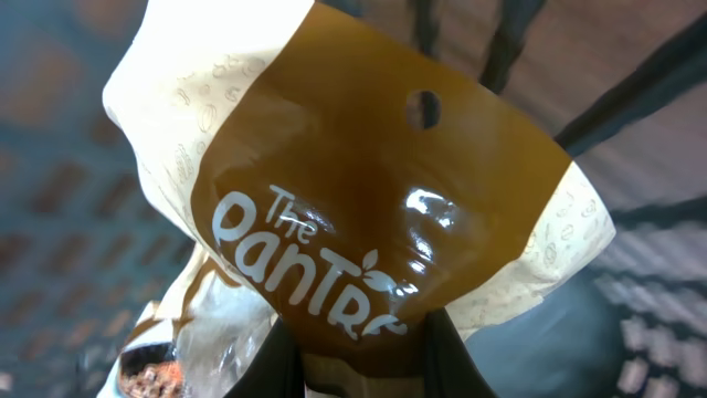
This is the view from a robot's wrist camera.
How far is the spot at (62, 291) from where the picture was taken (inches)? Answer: 7.0 inches
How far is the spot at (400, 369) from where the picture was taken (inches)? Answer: 2.5 inches
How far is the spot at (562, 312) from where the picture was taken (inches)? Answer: 9.5 inches
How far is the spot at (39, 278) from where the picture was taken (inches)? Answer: 6.5 inches
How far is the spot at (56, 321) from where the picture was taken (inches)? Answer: 7.6 inches
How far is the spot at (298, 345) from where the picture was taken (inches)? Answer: 2.8 inches
